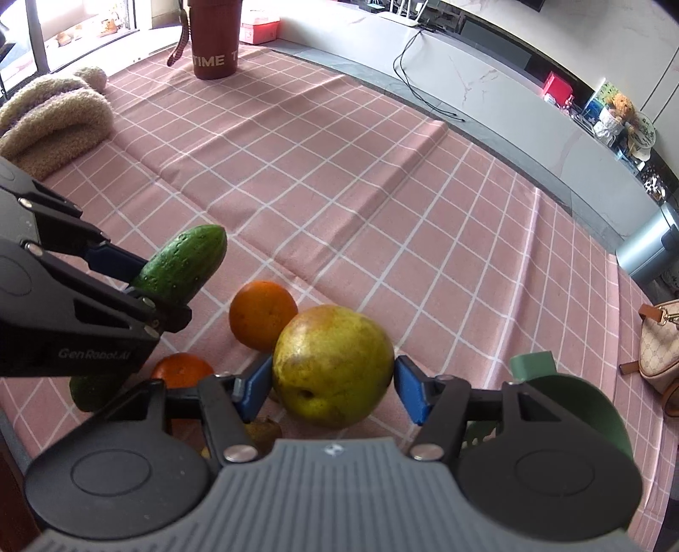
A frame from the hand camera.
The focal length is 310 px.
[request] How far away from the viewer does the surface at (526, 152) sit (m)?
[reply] The camera is 1.232 meters from the surface at (526, 152).
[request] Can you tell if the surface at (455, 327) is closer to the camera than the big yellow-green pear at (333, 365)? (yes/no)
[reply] no
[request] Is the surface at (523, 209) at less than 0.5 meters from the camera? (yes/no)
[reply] yes
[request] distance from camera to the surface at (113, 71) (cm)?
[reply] Roughly 36.6 centimeters.
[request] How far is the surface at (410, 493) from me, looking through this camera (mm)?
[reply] Around 44 millimeters.
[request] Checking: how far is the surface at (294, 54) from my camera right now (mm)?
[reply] Depth: 1310 millimeters.
